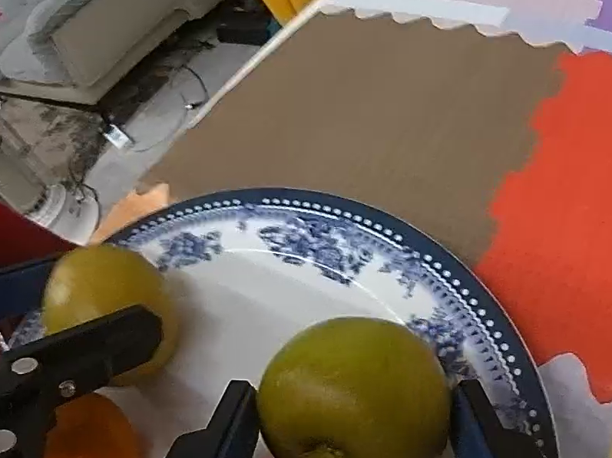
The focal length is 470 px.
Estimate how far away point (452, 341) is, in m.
0.138
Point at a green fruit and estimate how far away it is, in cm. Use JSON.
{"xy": [352, 402], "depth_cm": 9.7}
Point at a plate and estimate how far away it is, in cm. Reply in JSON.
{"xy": [259, 267], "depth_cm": 17.1}
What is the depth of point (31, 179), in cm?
118.6
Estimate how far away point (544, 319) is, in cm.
14.6
